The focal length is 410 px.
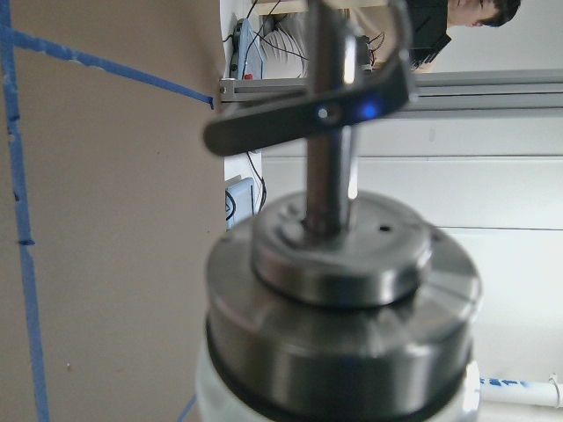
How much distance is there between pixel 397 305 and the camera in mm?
124

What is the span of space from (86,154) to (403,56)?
273 millimetres

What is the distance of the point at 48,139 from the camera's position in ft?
0.913

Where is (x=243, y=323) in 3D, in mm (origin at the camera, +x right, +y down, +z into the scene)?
(-11, 33, 118)

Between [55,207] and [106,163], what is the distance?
0.229 ft

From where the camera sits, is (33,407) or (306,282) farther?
(33,407)

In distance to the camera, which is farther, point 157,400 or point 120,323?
point 157,400

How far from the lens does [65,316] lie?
0.298 m

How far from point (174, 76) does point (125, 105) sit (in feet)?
0.382

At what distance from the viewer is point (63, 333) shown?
0.296 metres

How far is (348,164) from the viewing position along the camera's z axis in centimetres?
13.2

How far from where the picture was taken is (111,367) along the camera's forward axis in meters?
0.356

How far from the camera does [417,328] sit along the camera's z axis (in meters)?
0.117

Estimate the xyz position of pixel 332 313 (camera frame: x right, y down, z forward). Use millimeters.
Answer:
(14, 30, 118)

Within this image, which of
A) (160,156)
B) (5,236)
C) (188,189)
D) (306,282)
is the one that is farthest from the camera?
(188,189)

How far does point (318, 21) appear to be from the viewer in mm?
115

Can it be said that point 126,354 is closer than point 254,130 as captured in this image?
No

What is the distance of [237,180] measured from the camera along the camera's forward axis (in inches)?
41.13

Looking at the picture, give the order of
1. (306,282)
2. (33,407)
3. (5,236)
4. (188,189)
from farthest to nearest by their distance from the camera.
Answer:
(188,189) → (33,407) → (5,236) → (306,282)

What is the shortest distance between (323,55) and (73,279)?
0.271 m

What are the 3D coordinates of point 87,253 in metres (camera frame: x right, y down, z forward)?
(-0.154, 0.035, 0.322)
